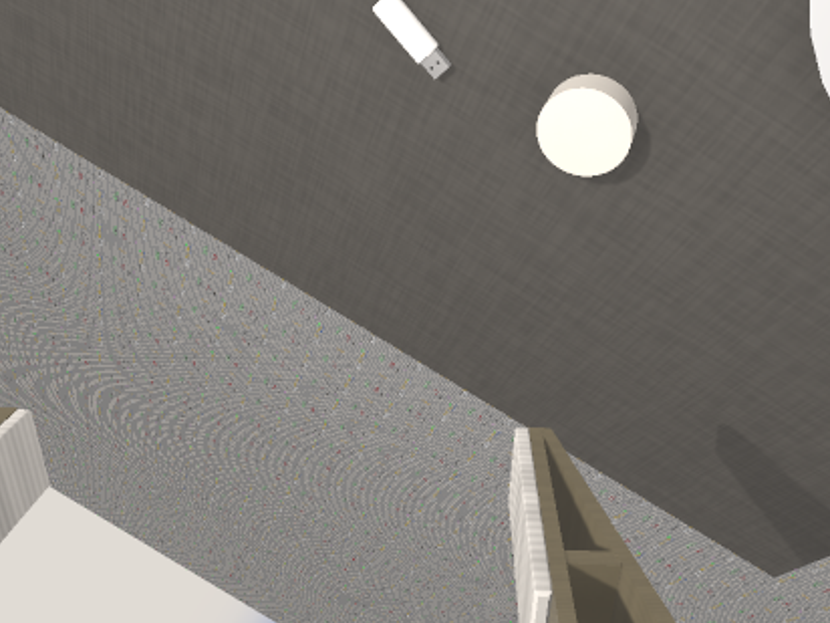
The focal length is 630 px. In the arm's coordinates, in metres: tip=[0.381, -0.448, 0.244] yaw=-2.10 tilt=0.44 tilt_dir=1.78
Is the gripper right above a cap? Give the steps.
Cap: at (587, 126)
Where the gripper would land: (588, 5)
Gap right in the picture ≈ 0.012 m
Gap up in the picture ≈ -0.053 m
Picture right, in the arm's axes = (cos(yaw), sin(yaw)) = (cos(-2.10), sin(-2.10)) = (-0.505, -0.863)
Picture up, in the arm's axes = (-sin(yaw), cos(yaw)) = (0.863, -0.505)
Move = gap right × picture right + gap up × picture up = 0.012 × (-0.505, -0.863) + (-0.053) × (0.863, -0.505) = (-0.052, 0.016) m
New position = tip + move = (0.381, -0.448) + (-0.052, 0.016) = (0.329, -0.432) m
Distance to move = √((-0.052)² + 0.016²) = 0.054 m
Lined up (within 0.02 m)? 0.054 ≥ 0.02, so no
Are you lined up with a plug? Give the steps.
Plug: at (411, 33)
Where the gripper would land: (588, 5)
Gap right in the picture ≈ -0.090 m
Gap up in the picture ≈ -0.026 m
Picture right, in the arm's axes = (cos(yaw), sin(yaw)) = (cos(-2.10), sin(-2.10)) = (-0.505, -0.863)
Picture up, in the arm's axes = (-sin(yaw), cos(yaw)) = (0.863, -0.505)
Move = gap right × picture right + gap up × picture up = -0.090 × (-0.505, -0.863) + (-0.026) × (0.863, -0.505) = (0.023, 0.091) m
New position = tip + move = (0.381, -0.448) + (0.023, 0.091) = (0.404, -0.357) m
Distance to move = √(0.023² + 0.091²) = 0.094 m
Lined up (within 0.02 m)? 0.094 ≥ 0.02, so no
